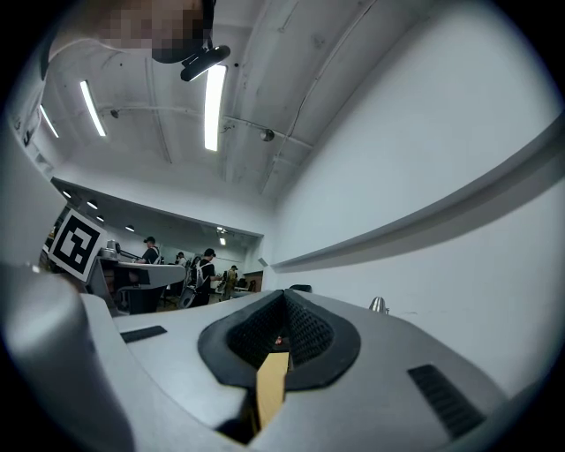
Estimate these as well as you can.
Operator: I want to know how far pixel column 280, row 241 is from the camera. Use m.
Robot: 2.390 meters
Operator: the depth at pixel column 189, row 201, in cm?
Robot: 259.9 centimeters
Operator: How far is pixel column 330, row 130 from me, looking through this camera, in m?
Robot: 1.544 meters
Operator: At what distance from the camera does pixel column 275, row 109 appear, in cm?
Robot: 165.8 centimeters
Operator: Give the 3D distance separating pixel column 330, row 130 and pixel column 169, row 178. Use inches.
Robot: 140.4 inches
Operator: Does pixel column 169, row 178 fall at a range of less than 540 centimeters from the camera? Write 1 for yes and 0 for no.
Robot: 1
